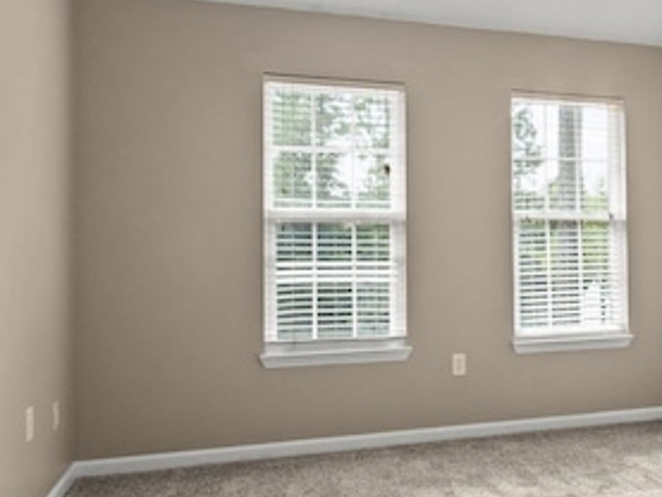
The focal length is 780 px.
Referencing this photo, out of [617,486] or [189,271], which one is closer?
[617,486]

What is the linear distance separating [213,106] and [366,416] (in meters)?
1.77

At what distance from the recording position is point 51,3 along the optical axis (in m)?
3.44

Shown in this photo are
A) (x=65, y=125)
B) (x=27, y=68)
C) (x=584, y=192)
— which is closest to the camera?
(x=27, y=68)

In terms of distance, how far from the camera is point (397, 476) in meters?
3.56

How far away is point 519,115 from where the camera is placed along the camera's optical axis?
4.36 metres

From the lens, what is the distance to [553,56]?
4.34m

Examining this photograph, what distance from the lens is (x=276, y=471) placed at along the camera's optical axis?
376 centimetres

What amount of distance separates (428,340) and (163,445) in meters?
1.40

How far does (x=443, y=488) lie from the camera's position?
3.35 m

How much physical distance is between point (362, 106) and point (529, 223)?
1161mm

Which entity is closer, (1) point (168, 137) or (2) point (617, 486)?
(2) point (617, 486)

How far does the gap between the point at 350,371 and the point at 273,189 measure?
102 cm

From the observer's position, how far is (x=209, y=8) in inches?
160

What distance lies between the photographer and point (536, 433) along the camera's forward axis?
13.8ft

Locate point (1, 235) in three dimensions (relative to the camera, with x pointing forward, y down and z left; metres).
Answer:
(2.70, -0.05, 1.02)

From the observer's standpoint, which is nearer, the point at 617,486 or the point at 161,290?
the point at 617,486

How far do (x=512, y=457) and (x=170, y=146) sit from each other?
2.27 metres

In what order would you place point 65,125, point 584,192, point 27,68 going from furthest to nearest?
1. point 584,192
2. point 65,125
3. point 27,68

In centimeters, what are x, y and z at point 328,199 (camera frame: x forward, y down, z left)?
(416, -26, -1)

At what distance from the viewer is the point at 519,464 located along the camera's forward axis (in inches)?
143

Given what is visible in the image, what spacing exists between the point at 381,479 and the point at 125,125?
2074 millimetres

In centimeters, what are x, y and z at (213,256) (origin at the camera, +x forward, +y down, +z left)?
(402, 4, 55)
